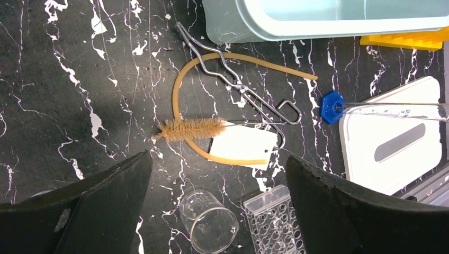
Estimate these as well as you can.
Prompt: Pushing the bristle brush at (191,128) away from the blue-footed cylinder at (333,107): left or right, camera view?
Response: left

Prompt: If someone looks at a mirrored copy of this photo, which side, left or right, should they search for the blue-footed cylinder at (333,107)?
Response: left

